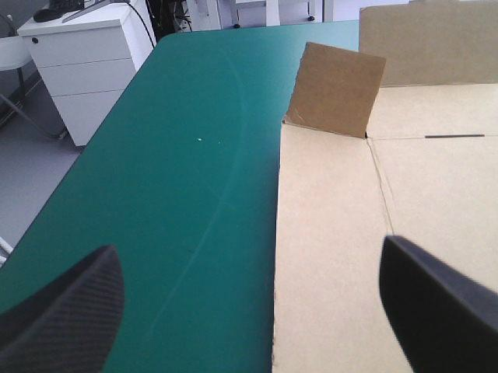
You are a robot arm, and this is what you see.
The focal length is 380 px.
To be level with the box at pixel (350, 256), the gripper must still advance 0.173 meters.
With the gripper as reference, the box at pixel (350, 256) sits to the right.
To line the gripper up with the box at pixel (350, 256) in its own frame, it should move 0.087 meters right and 0.112 meters down.
